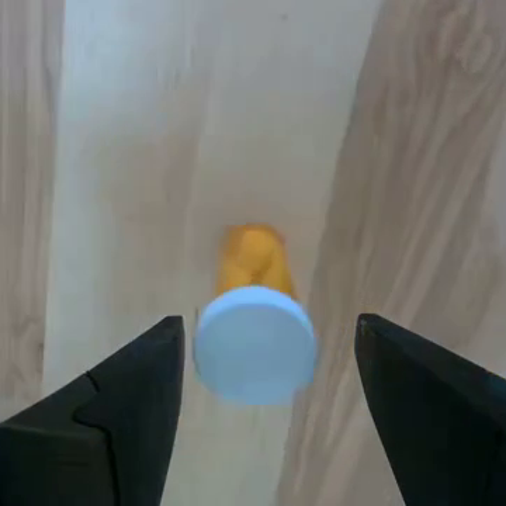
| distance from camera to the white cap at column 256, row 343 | 10 centimeters |
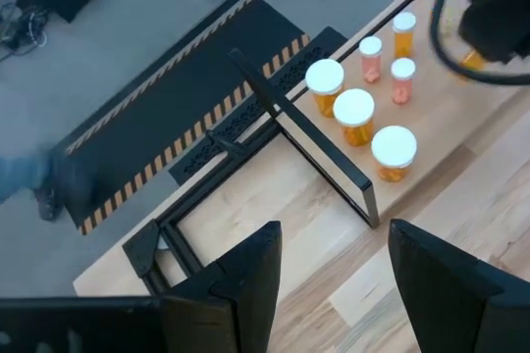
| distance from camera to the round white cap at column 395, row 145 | 33 centimeters |
